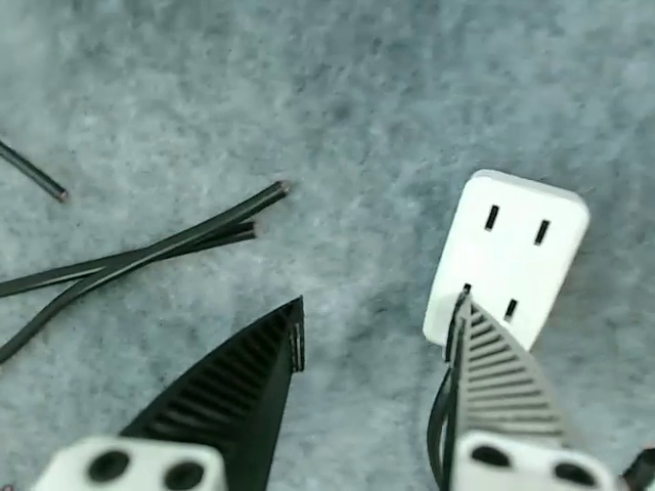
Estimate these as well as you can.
[INFO] est. distance the surface at (x=623, y=136) to the white outlet socket located at (x=510, y=256): 4.3 cm.
[INFO] the white outlet socket located at (x=510, y=256) depth value: 12.3 cm.
[INFO] more distant: the surface at (x=144, y=283) or the surface at (x=563, y=429): The surface at (x=144, y=283).
